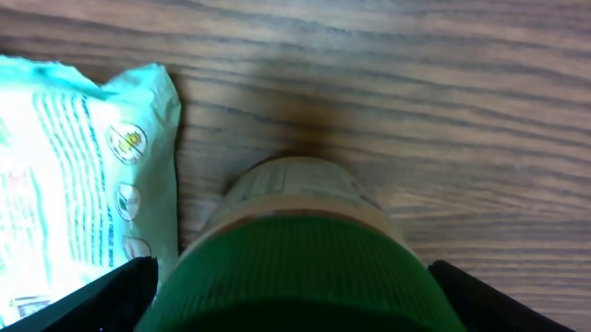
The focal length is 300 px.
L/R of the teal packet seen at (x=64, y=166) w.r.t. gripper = Left.
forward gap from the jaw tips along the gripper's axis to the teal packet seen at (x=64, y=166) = 1.5cm.
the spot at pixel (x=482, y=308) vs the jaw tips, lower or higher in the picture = Lower.
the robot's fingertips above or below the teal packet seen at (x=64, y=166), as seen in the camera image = Below.
